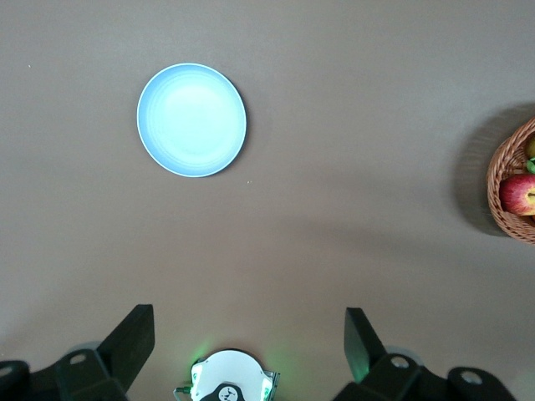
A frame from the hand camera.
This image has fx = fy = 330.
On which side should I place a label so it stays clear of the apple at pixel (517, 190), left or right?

left

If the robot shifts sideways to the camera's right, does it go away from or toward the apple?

toward

